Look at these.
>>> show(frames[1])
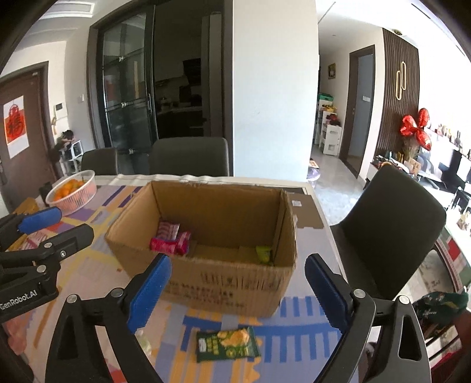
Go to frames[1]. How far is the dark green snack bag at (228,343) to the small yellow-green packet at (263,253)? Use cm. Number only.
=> 17.3
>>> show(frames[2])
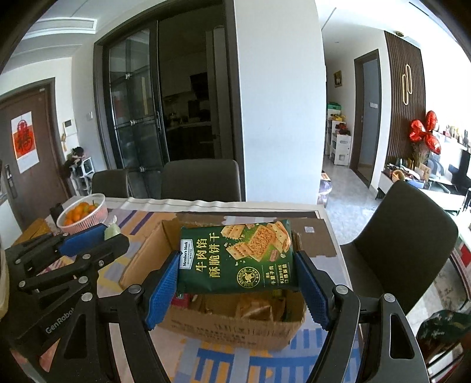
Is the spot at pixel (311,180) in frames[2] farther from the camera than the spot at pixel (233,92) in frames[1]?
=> Yes
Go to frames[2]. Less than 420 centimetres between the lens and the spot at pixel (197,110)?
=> Yes
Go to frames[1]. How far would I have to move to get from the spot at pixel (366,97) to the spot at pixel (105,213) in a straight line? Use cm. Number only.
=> 364.4
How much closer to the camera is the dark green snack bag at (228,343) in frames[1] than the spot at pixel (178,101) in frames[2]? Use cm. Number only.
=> 291.2
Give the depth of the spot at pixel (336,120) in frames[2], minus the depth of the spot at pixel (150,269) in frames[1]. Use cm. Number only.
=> 283.4
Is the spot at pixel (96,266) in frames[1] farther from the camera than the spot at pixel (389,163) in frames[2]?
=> No
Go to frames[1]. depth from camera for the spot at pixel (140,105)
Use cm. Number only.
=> 130.7
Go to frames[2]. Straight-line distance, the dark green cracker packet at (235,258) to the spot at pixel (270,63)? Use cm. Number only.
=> 127.6
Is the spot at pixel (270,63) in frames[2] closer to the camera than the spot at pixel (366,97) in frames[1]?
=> Yes
